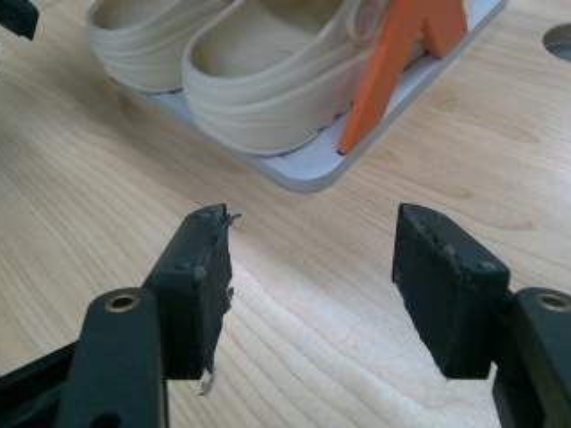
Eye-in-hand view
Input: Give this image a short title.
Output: Open gripper near cream clogs
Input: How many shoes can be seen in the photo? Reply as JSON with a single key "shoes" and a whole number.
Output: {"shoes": 2}
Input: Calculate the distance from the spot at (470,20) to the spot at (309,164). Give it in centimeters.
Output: ~18 centimetres
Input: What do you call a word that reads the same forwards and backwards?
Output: It is called a palindrome.
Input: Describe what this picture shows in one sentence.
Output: Two black gripper jaws are open above a light wood-grain surface, with cream clogs on a grey board beside an orange support.
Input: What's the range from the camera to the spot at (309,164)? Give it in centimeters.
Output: ~23 centimetres
